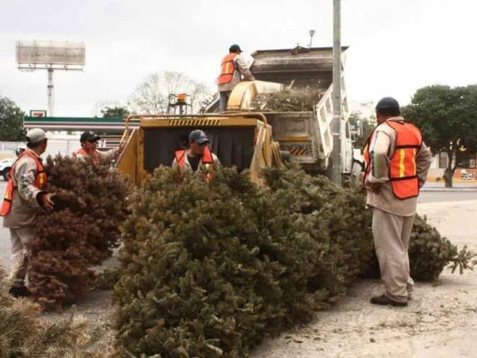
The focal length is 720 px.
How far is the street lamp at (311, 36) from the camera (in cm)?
1585.2
